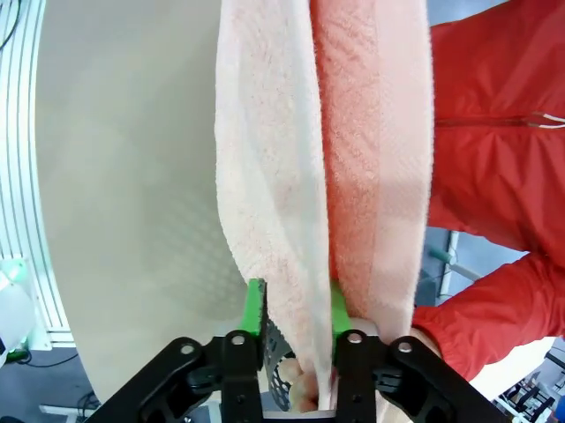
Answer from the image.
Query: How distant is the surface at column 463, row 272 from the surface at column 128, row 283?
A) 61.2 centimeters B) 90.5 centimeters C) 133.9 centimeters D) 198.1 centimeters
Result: D
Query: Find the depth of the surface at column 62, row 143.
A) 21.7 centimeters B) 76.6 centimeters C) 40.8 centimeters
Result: C
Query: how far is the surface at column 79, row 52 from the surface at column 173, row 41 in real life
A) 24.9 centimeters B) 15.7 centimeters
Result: B
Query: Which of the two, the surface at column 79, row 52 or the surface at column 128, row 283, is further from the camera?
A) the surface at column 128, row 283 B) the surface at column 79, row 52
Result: A
